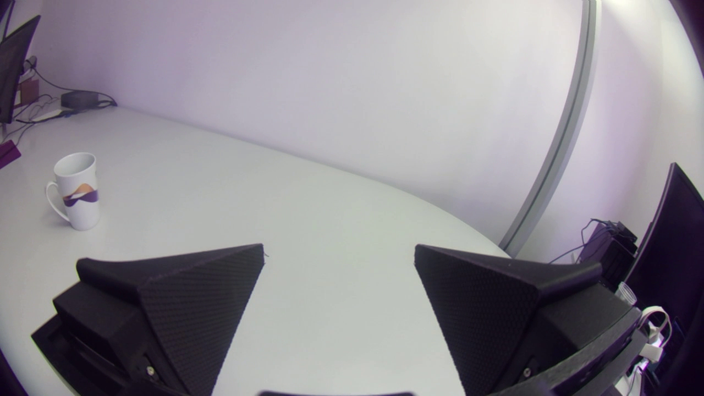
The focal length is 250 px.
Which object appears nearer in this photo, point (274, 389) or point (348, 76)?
point (274, 389)

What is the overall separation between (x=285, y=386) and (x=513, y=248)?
26.49 inches

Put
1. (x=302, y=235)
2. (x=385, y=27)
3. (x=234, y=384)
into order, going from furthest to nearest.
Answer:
(x=385, y=27)
(x=302, y=235)
(x=234, y=384)

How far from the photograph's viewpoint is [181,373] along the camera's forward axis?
44 millimetres

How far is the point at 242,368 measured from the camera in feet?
0.621

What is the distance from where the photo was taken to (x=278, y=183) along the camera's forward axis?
1.874 feet

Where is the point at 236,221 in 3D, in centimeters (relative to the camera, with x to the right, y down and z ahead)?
(-18.0, 6.1, 40.1)

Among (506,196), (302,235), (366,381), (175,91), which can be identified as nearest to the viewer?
(366,381)

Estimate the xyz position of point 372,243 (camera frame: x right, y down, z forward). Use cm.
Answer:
(5.7, 11.0, 46.5)

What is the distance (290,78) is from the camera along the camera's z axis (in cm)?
66.5

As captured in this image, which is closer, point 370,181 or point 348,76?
point 348,76

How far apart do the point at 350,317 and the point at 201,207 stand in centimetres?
31.1

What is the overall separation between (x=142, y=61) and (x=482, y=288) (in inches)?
43.38

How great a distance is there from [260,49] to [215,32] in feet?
0.588

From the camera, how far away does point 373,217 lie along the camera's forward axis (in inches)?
22.05

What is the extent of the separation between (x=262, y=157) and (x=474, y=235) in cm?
63.2

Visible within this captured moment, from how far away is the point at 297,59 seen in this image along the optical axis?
0.638 m

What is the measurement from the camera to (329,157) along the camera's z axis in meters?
0.763

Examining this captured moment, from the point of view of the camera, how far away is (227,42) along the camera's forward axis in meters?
0.619

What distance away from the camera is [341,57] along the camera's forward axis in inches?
24.84

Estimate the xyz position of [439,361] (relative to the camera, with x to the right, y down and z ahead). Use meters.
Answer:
(0.127, 0.231, 0.252)

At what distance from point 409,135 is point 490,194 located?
1.238 feet

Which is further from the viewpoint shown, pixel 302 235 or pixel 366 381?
pixel 302 235
